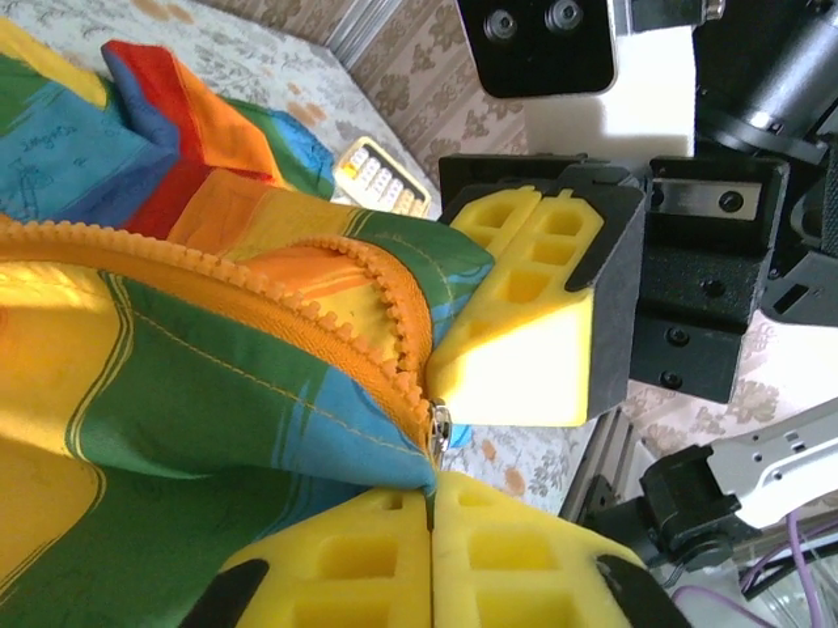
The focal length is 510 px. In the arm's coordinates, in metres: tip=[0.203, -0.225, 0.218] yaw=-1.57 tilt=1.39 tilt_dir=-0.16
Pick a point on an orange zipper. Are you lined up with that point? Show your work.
Orange zipper: pixel (414, 309)
Where the gripper would land, going straight down: below the picture
Gap right in the picture ≈ -0.017 m
Gap up in the picture ≈ 0.029 m
Picture right, in the arm's axes = (cos(yaw), sin(yaw)) = (cos(-1.57), sin(-1.57)) = (0.001, -1.000)
Picture up, in the arm's axes = (-sin(yaw), cos(yaw)) = (1.000, 0.001)
Move = gap right × picture right + gap up × picture up = -0.017 × (0.001, -1.000) + 0.029 × (1.000, 0.001) = (0.029, 0.017) m
Target = tip + move = (0.203, -0.225) + (0.029, 0.017) = (0.232, -0.208) m
Distance to move = √(0.029² + 0.017²) = 0.034 m
Lined up (within 0.02 m)? 0.034 ≥ 0.02, so no
